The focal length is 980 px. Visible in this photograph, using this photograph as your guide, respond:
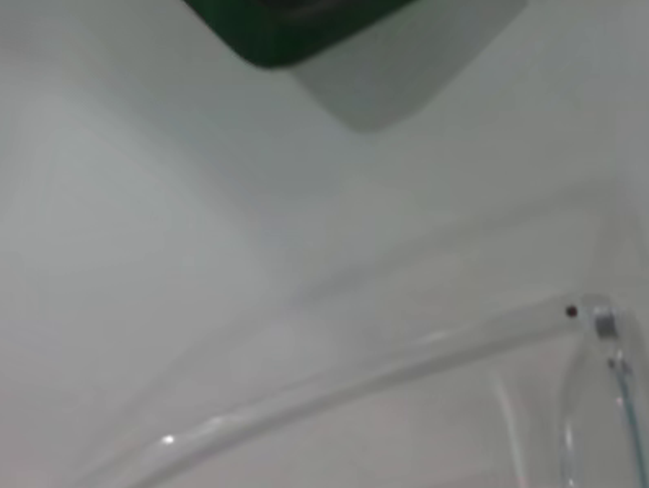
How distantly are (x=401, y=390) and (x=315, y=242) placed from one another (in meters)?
0.040

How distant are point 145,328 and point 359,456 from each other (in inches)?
2.21

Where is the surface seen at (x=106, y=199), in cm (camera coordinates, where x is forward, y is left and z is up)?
(23.7, 5.1, 1.1)

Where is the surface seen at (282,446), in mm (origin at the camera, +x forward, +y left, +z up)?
(222, 9, -45)

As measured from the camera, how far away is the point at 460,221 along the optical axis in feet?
0.771

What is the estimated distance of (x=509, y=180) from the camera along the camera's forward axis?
0.237 metres

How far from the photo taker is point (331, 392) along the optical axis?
0.739 ft

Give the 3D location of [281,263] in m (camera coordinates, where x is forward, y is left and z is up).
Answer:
(0.232, 0.010, -0.005)

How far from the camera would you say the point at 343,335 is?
228 millimetres

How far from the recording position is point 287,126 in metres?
0.241

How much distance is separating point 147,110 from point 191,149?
0.049 ft

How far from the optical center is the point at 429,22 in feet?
0.809

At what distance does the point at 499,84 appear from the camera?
243 mm

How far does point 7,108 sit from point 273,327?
0.277 feet

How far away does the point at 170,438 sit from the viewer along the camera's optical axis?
8.77 inches

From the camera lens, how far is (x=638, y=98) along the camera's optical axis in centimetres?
24.2

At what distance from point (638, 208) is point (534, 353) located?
1.75 inches

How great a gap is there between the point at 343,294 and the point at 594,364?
0.060 meters
